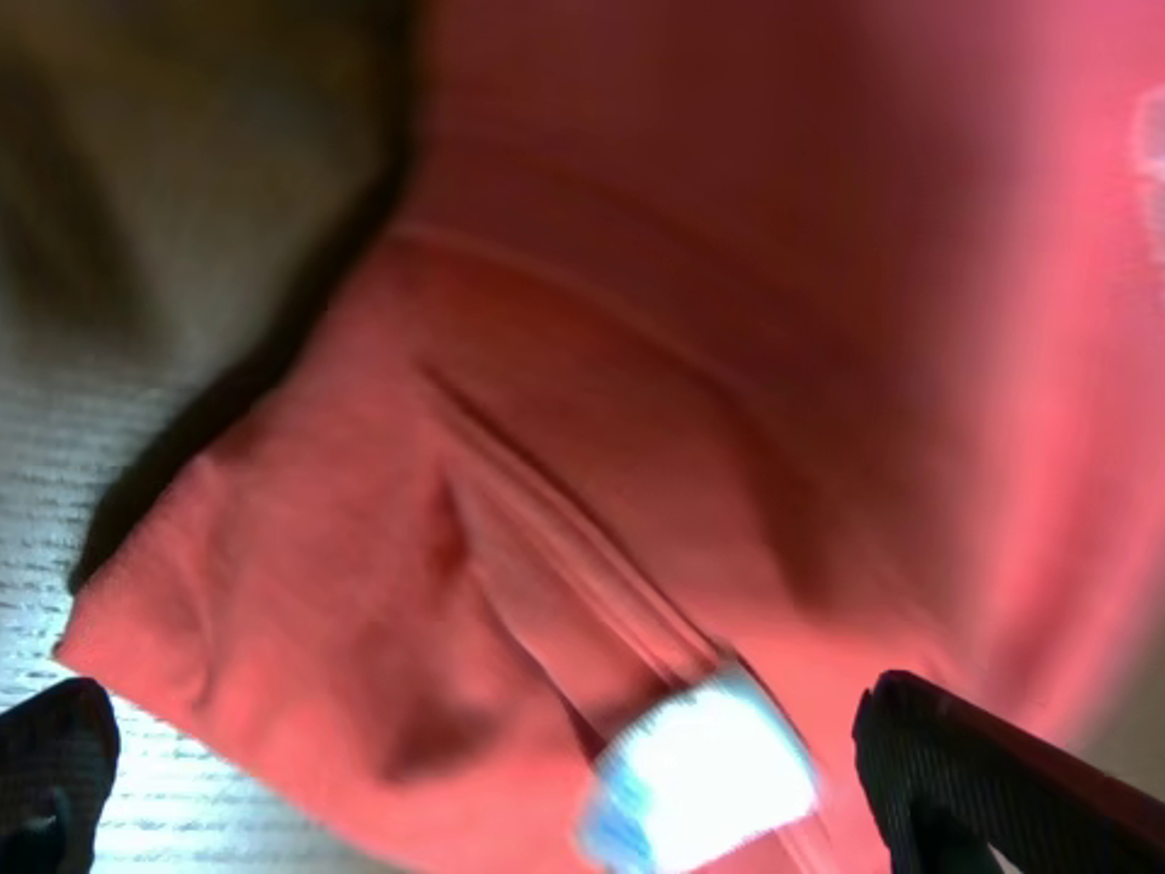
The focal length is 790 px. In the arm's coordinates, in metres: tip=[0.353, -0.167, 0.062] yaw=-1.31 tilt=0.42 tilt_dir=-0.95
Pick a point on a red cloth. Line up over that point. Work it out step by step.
Red cloth: at (734, 392)
Going straight down, the gripper lands at: (356, 519)
Gap right in the picture: about 0.086 m
Gap up in the picture: about 0.017 m
Picture right, in the arm's axes = (cos(yaw), sin(yaw)) = (cos(-1.31), sin(-1.31)) = (0.258, -0.966)
Picture up, in the arm's axes = (-sin(yaw), cos(yaw)) = (0.966, 0.258)
Move = gap right * picture right + gap up * picture up = 0.086 * (0.258, -0.966) + 0.017 * (0.966, 0.258) = (0.039, -0.079) m
Target = tip + move = (0.353, -0.167) + (0.039, -0.079) = (0.392, -0.246) m
Length of the move = sqrt(0.039^2 + (-0.079)^2) = 0.088 m
Lined up before the move (within 0.02 m)? 0.088 >= 0.02, so no
